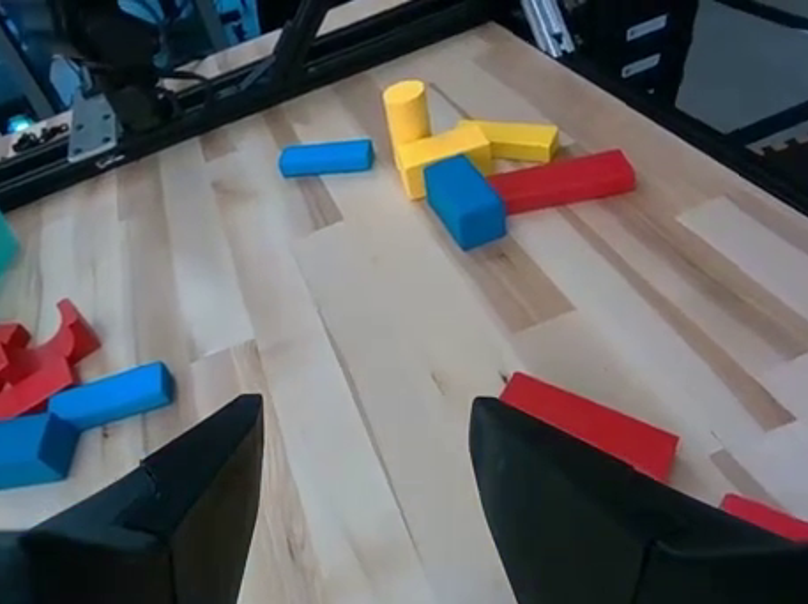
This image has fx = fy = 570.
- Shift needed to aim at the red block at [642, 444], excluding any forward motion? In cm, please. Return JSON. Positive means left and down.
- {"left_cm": -12.7, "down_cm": 7.6}
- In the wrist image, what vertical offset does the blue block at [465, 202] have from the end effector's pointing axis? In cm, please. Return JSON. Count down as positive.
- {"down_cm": -0.5}
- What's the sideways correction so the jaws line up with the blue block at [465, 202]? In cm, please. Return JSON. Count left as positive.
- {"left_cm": -7.9}
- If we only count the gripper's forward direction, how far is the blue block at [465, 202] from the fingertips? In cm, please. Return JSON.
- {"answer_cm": 26.2}
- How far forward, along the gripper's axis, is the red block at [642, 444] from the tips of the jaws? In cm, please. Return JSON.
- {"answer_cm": 11.5}
